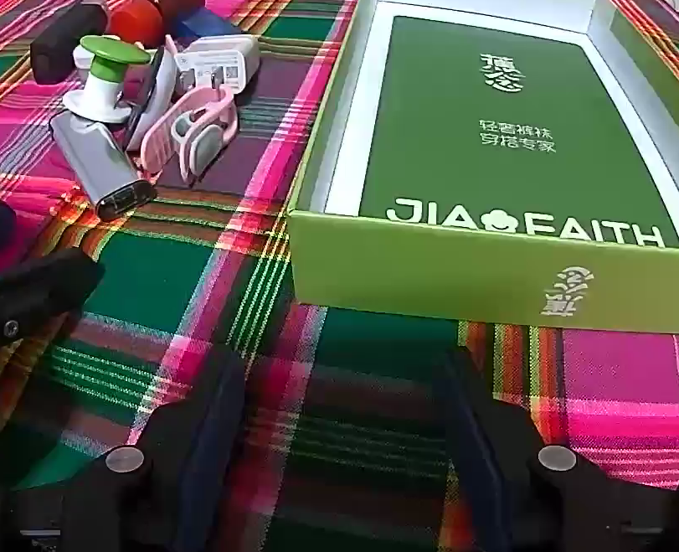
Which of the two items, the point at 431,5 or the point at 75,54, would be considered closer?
the point at 75,54

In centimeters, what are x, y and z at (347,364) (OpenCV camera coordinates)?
(0.2, 2.3, 13.2)

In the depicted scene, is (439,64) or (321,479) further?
(439,64)

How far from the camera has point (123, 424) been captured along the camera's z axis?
11.9 cm

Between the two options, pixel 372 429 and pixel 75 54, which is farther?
pixel 75 54

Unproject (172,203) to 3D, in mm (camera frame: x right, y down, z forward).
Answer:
(-59, -25, 174)

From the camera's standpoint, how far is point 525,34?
27.2cm

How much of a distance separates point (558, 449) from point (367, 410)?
0.054m

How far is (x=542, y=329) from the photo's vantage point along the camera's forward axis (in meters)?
0.139

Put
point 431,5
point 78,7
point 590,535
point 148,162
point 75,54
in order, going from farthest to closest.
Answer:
point 431,5 > point 78,7 > point 75,54 > point 148,162 > point 590,535

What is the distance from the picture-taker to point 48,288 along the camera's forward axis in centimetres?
12.7

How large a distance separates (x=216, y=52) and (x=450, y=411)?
16.9cm

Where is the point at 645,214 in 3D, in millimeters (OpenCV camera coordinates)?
(115, -21, 168)

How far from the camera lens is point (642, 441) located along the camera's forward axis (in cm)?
11.4

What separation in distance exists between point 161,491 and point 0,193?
6.55 inches

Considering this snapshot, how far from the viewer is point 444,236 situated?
118mm

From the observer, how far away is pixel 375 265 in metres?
0.129

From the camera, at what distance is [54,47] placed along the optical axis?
0.734 feet

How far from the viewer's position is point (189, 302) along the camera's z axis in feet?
0.476

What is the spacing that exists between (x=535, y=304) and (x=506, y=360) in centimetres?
1.7

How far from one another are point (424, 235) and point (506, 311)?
0.036 m

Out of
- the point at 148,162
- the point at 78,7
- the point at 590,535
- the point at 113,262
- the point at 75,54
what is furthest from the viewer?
the point at 78,7

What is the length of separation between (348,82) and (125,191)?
3.84 inches
